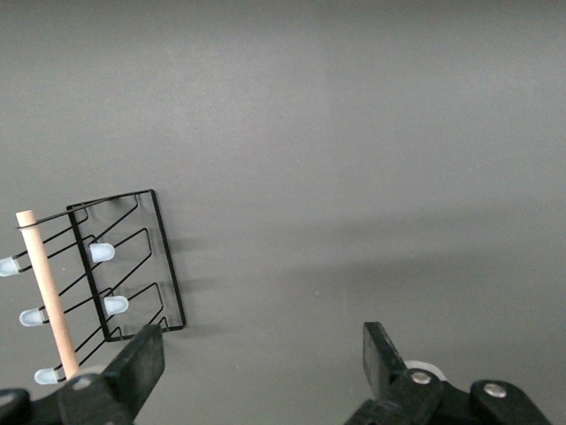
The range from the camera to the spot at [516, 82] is 47.8 cm.
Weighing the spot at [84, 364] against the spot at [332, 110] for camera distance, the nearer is the spot at [332, 110].
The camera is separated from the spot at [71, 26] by 46.7 cm.
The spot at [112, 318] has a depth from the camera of 54.9 cm.
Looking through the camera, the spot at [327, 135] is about 49.3 cm away.
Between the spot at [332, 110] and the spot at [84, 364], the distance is 56.9 cm.
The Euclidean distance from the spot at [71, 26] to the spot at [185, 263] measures 36.7 cm.
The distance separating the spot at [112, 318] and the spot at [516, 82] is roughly 70.2 cm.
